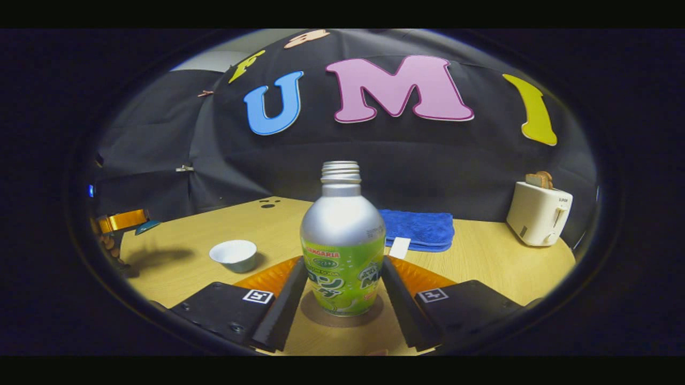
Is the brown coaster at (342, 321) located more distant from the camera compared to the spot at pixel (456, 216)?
no
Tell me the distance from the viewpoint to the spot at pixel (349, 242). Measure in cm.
Looking through the camera, the spot at pixel (349, 242) is about 9.7cm away.
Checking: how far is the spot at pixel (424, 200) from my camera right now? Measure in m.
From the viewpoint of this photo, the spot at pixel (424, 200) is 0.407m away.
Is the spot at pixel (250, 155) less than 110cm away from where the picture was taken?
yes
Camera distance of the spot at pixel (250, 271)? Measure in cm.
In this image, the depth of the spot at pixel (250, 271) is roughly 19.6cm.
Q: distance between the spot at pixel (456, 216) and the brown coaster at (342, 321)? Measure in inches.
The straight-line distance between the spot at pixel (456, 216) and the brown coaster at (342, 321) is 16.8in.
